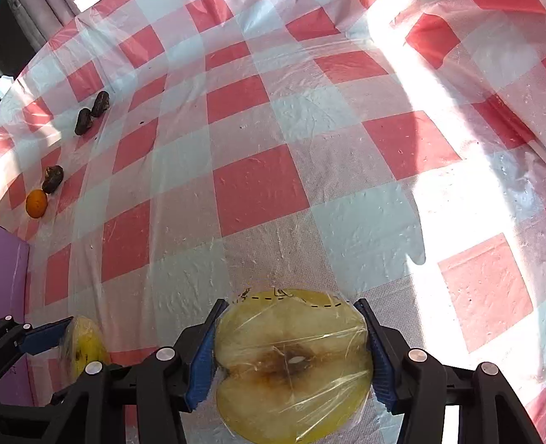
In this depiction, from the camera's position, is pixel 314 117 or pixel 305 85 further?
pixel 305 85

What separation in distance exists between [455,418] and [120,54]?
0.517m

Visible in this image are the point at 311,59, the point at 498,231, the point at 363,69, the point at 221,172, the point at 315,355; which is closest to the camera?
the point at 315,355

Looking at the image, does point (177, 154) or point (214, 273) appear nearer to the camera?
point (214, 273)

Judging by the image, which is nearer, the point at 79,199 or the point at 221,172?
the point at 221,172

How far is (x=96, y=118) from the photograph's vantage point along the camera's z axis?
0.305 meters

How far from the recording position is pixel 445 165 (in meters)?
0.140

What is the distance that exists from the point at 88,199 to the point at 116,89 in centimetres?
21.2

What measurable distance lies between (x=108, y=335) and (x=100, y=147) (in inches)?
8.84

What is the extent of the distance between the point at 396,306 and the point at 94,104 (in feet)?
1.433

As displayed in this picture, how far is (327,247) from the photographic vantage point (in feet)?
0.448

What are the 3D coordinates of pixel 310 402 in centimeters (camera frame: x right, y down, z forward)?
(1.2, 5.9, 6.9)

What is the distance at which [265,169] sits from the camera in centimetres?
17.0

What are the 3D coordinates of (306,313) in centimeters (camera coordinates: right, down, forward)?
(1.2, 3.3, 8.9)

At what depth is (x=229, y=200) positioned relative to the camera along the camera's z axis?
16.6 centimetres

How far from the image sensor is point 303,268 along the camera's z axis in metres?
0.135

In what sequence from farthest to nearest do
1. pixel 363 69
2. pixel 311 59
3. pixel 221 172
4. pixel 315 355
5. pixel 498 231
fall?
pixel 311 59 → pixel 363 69 → pixel 221 172 → pixel 498 231 → pixel 315 355

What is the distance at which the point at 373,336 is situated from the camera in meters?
0.082

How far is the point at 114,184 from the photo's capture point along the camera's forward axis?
0.212m

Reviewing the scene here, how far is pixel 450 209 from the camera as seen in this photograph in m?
0.127

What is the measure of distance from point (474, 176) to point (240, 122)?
0.180 metres

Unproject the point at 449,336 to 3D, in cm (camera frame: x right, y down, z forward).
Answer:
(9.0, 5.7, 9.9)

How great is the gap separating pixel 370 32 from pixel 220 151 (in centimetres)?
22.0
